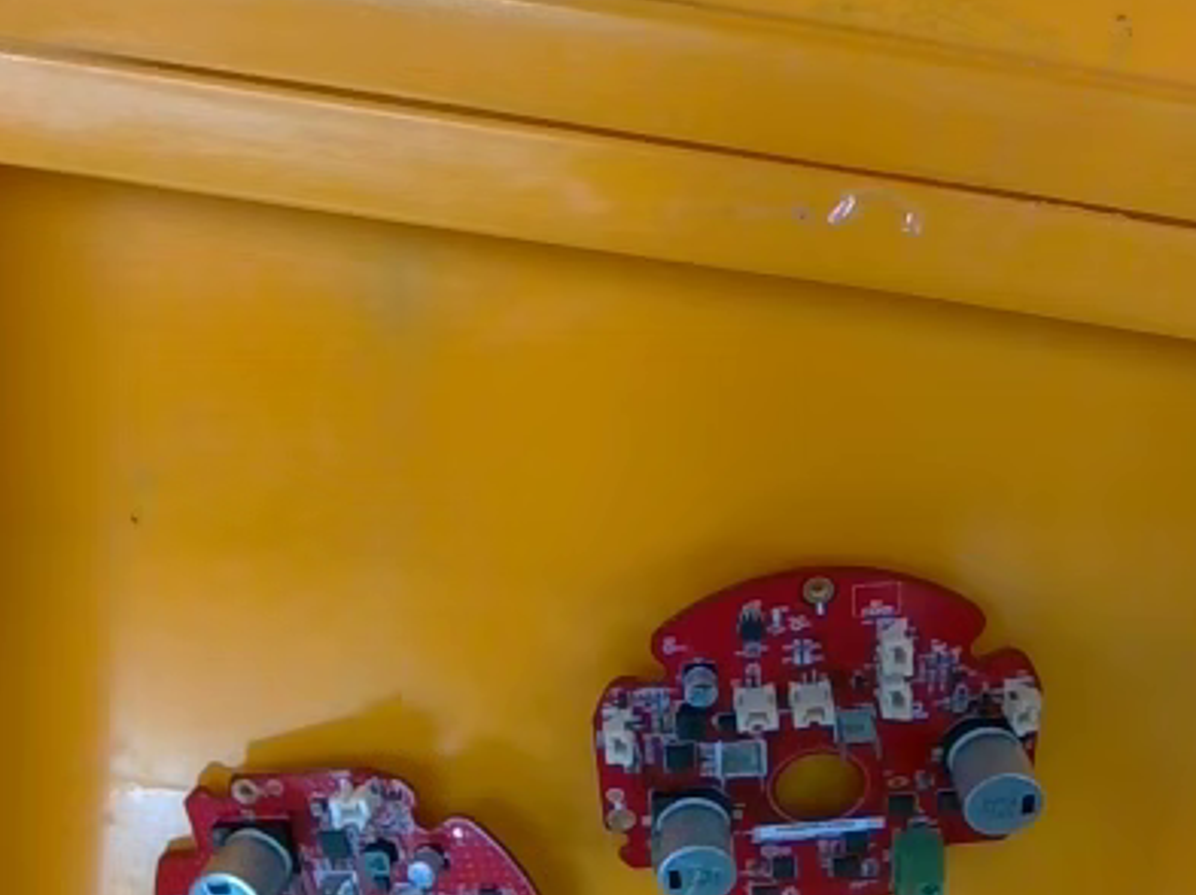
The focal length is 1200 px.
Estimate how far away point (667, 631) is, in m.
0.235
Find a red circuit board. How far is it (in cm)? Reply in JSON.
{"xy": [786, 671], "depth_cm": 23.9}
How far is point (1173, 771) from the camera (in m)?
0.265
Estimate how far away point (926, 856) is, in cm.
25.5
